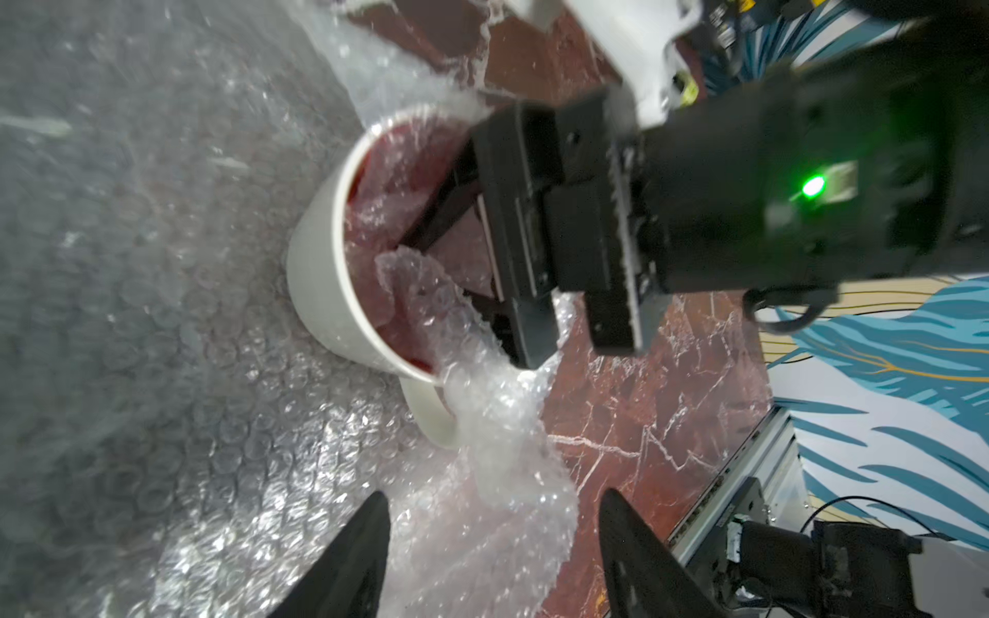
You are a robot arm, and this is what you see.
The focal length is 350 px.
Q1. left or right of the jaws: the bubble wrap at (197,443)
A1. left

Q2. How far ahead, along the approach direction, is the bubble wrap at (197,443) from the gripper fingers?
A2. 3.2 cm

